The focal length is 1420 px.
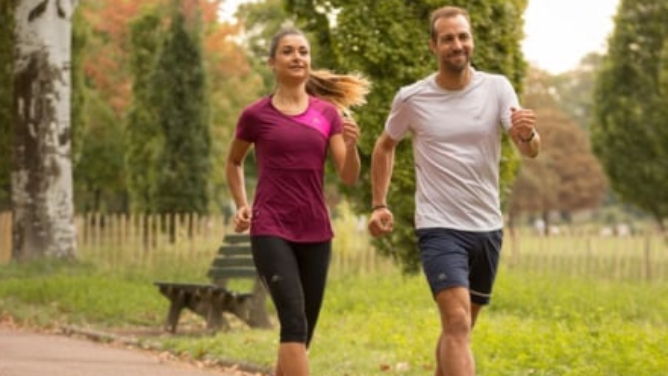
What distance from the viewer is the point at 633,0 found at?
3496cm

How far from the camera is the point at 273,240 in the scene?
7305 millimetres

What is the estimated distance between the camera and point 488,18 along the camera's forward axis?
20577 millimetres

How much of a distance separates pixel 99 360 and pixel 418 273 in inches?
344

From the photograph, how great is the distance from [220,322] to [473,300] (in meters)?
7.89

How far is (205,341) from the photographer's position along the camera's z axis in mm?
13609

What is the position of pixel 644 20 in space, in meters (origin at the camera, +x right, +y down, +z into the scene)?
(7.61, -4.10, 35.06)

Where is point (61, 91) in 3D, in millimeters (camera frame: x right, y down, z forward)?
(-4581, -1617, 23722)

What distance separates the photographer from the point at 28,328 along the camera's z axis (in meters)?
17.0

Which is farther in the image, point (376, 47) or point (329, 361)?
point (376, 47)

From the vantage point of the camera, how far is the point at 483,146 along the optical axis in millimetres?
7235

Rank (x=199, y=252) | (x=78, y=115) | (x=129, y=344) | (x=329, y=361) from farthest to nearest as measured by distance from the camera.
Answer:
(x=78, y=115), (x=199, y=252), (x=129, y=344), (x=329, y=361)

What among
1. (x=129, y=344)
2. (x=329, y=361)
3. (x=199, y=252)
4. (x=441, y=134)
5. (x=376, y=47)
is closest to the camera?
(x=441, y=134)

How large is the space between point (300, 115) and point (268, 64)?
503 mm

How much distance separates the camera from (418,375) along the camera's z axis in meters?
11.0

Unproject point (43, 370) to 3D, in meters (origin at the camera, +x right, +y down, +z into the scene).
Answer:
(-2.37, 1.49, 11.50)

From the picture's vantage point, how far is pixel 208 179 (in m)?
36.5

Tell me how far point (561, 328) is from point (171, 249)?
1407cm

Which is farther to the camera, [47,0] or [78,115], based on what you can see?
[78,115]

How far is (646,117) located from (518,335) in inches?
932

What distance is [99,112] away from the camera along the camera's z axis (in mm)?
46267

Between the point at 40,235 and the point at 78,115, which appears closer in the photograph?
the point at 40,235

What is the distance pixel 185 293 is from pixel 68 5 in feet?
32.7
